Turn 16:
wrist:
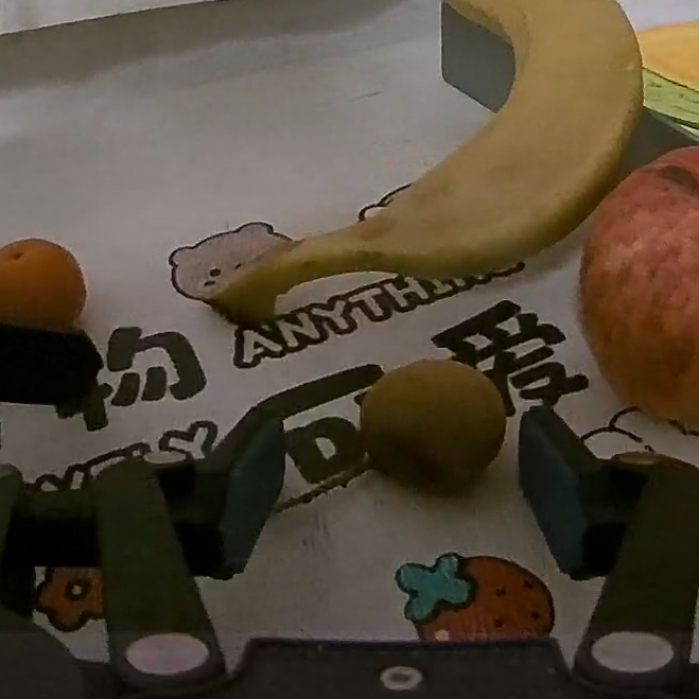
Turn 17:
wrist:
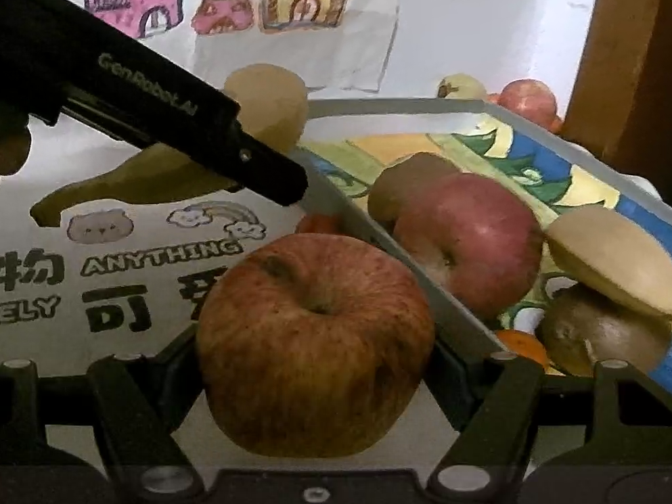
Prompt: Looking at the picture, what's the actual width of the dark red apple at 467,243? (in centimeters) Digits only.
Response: 4.5

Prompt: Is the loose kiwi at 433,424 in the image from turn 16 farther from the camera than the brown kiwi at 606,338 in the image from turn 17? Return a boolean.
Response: false

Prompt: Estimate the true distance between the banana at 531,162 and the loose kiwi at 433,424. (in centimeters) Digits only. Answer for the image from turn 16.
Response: 7.2

